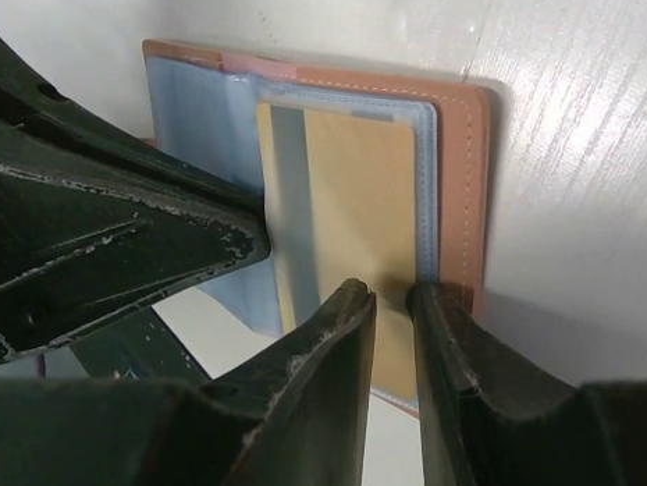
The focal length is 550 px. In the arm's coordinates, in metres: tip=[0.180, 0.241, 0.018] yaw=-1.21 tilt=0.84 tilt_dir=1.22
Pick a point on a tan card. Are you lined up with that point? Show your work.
Tan card: at (359, 199)
Where the gripper would land if lowered straight down: (402, 287)
Gap right in the picture ~ -0.014 m
Gap up in the picture ~ 0.023 m
Picture right, in the arm's axes = (cos(yaw), sin(yaw)) = (cos(-1.21), sin(-1.21)) = (0.353, -0.936)
Picture up, in the arm's axes = (-sin(yaw), cos(yaw)) = (0.936, 0.353)
Move = gap right * picture right + gap up * picture up = -0.014 * (0.353, -0.936) + 0.023 * (0.936, 0.353) = (0.017, 0.021) m
New position = tip + move = (0.180, 0.241) + (0.017, 0.021) = (0.197, 0.262) m
Length of the move = sqrt(0.017**2 + 0.021**2) = 0.027 m
Lined up (within 0.02 m)? 0.027 >= 0.02, so no
